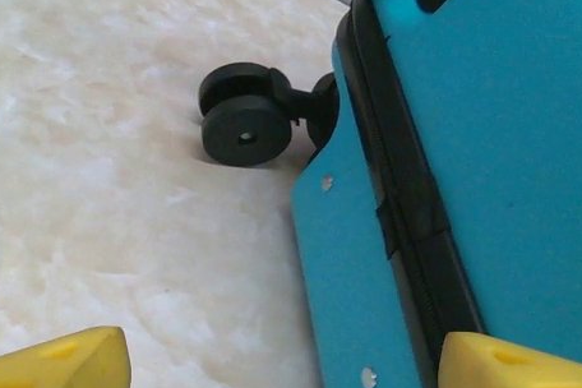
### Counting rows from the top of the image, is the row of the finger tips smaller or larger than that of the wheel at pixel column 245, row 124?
larger

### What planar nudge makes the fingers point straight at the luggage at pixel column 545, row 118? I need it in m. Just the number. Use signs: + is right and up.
(+0.083, +0.018)

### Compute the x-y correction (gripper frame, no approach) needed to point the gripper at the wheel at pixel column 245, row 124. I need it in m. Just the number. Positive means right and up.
(-0.024, -0.035)

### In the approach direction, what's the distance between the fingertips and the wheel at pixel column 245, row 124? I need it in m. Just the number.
0.216

